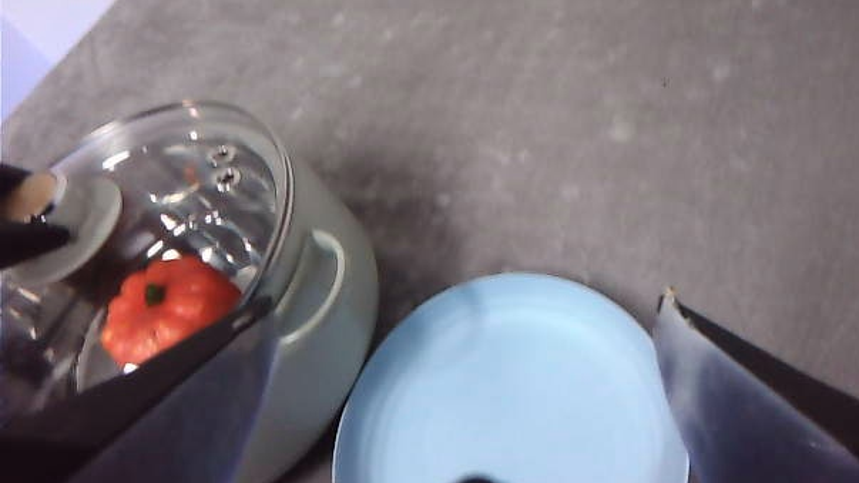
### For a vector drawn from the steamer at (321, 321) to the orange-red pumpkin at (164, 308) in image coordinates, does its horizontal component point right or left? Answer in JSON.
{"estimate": "left"}

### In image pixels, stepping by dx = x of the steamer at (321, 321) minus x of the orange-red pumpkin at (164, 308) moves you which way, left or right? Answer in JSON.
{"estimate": "right"}

